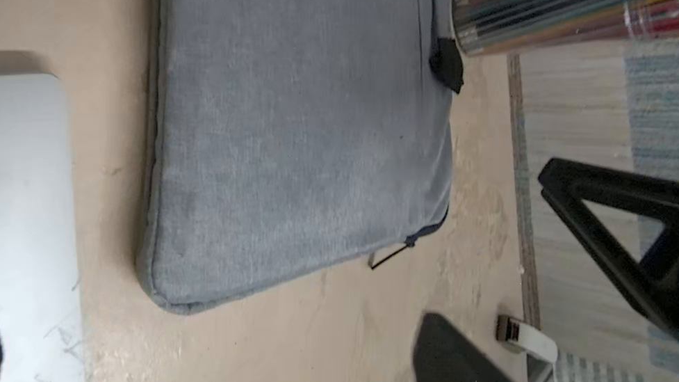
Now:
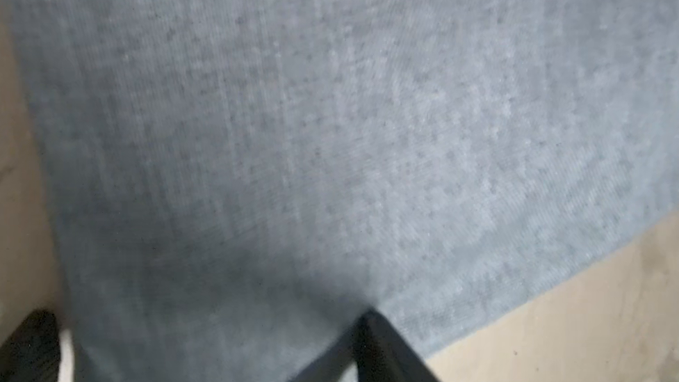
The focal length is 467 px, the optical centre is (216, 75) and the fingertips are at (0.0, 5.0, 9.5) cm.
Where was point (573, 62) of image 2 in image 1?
[315, 167]
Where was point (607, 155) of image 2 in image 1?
[329, 210]
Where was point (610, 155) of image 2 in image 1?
[330, 211]
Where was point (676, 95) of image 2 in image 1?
[352, 195]
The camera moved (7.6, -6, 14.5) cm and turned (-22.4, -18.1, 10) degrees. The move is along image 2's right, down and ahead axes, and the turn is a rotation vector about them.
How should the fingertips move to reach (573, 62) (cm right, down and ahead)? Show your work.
Match in image 1: (315, 167)
Lens distortion: small, but non-square pixels can throw off triangulation
Estimated depth ≈ 8.8 cm
Right of the camera = (x - centre x) · depth / focal length = (573 - 216) · 8.8 / 467 = 6.7 cm
Down from the camera = (y - centre y) · depth / focal length = (62 - 75) · 8.8 / 467 = -0.2 cm
Offset = (right, down, depth) - fingertips = (6.7, -0.2, 8.8) - (0.0, 5.0, 9.5) = (6.7, -5.2, -0.7) cm
Would closing now pinch that exact spot? no
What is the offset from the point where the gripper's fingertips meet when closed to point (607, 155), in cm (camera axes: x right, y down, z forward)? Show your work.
Match in image 1: (329, 210)
Lens distortion: small, but non-square pixels can throw off triangulation
Estimated depth ≈ 10.1 cm
Right of the camera = (x - centre x) · depth / focal length = (607 - 216) · 10.1 / 467 = 8.5 cm
Down from the camera = (y - centre y) · depth / focal length = (155 - 75) · 10.1 / 467 = 1.7 cm
Offset = (right, down, depth) - fingertips = (8.5, 1.7, 10.1) - (0.0, 5.0, 9.5) = (8.5, -3.3, 0.6) cm
Would closing now pinch that exact spot? no
